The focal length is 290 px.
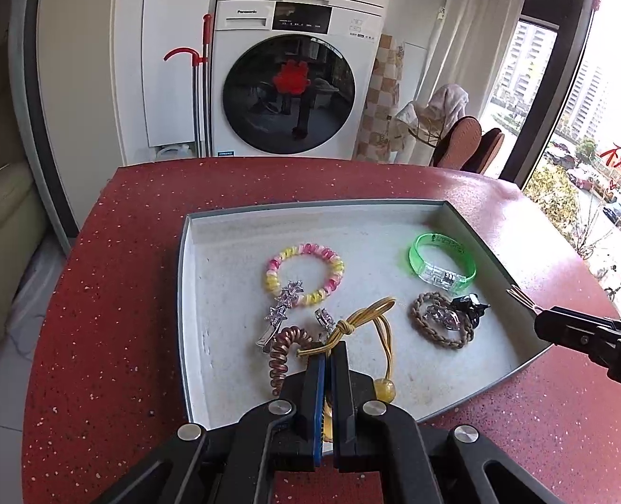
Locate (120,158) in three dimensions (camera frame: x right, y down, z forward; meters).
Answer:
(-0.570, -0.290, 0.708)

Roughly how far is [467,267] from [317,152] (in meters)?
1.02

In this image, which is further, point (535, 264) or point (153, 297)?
point (535, 264)

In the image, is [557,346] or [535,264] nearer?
[557,346]

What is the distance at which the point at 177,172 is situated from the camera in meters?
0.37

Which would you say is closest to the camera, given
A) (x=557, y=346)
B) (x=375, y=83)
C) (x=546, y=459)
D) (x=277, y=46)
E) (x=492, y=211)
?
(x=546, y=459)

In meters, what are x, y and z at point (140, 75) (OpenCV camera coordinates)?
(-0.619, -0.648, 0.776)

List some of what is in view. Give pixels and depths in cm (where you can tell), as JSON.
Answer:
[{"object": "yellow elastic hair tie", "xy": [376, 314]}, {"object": "shallow grey tray", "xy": [326, 226], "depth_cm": 29.6}, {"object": "braided brown bracelet", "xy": [442, 321]}, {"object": "washing machine", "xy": [288, 89], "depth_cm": 95.8}]

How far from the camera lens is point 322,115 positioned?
1067mm

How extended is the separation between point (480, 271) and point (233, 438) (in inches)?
11.49

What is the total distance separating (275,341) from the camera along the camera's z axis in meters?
0.18

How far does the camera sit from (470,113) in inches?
36.06

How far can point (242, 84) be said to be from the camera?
910 millimetres

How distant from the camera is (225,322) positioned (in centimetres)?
21.1

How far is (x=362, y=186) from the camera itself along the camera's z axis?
0.39 metres

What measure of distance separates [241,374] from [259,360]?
17 millimetres

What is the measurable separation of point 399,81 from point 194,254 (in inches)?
48.67

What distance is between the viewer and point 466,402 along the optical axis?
18.1 centimetres
